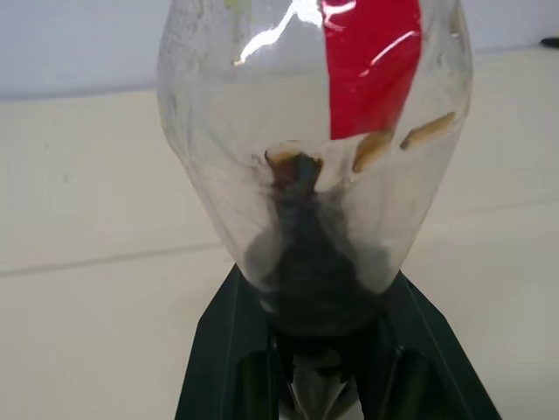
Now find how far the spot at 237,287 is from the spot at 230,341. [centimetres] Answer: 1.3
Now find how far the spot at 294,374 is from the spot at 315,349. [centimetres] Answer: 0.7
Now find how far the spot at 307,406 is from the spot at 403,283. [centimetres] Answer: 3.4
Can you tell how far the spot at 294,374 is from the camera (centimetres)? Answer: 6.9
